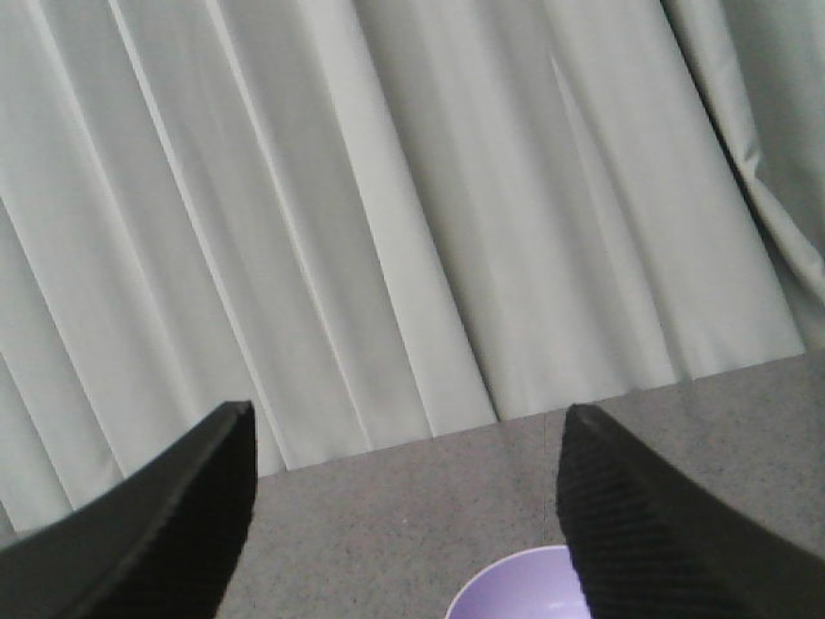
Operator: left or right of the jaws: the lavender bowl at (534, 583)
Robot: Right, I think.
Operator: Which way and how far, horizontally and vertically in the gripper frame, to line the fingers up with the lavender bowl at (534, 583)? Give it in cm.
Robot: Move the gripper 9.2 centimeters to the right and 29.7 centimeters down.
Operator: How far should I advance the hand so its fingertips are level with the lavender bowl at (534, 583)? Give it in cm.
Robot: 25.6 centimeters or so.
